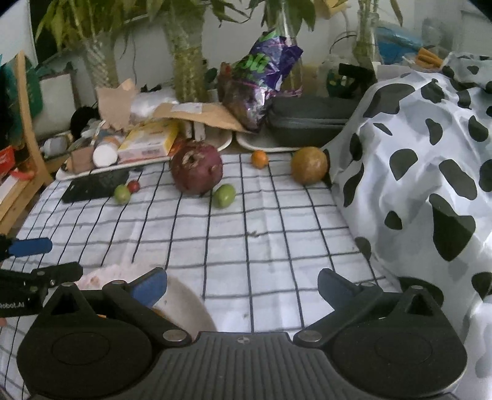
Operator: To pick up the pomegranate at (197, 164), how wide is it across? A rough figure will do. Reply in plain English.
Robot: Width-wise, the pomegranate at (197, 164) comes in at 0.07 meters.
